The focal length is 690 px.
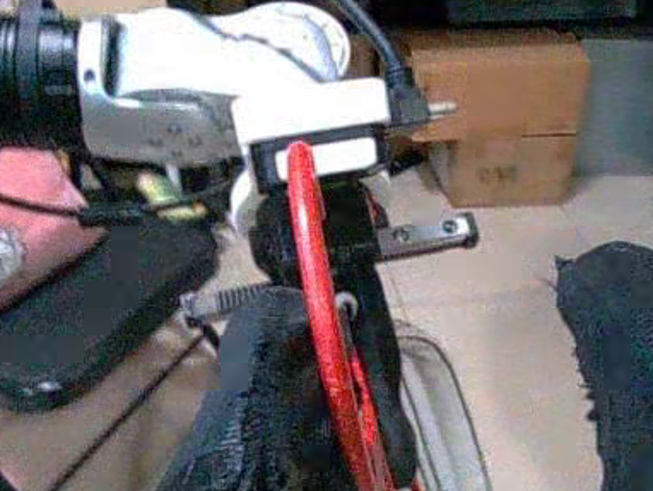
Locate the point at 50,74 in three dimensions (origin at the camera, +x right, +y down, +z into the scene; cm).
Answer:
(-10.9, -6.9, 29.2)

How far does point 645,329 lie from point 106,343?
0.897 metres

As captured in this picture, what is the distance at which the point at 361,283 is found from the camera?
0.218 metres

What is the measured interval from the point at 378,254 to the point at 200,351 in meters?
1.157

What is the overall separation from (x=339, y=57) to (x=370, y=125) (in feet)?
0.444

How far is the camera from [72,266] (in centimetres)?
102.2

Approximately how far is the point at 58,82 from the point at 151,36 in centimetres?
4.1

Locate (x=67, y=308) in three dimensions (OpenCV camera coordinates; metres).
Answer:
(-0.336, 0.083, 0.959)

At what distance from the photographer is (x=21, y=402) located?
87.9cm

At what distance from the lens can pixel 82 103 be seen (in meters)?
0.295

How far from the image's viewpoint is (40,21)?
11.59 inches

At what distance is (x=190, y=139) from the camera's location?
1.005ft

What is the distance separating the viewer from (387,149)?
0.202 meters

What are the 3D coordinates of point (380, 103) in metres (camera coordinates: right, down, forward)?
(0.016, -0.041, 0.198)

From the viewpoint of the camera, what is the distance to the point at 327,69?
30.6cm

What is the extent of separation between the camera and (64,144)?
31.5 centimetres

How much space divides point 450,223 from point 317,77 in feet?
0.290
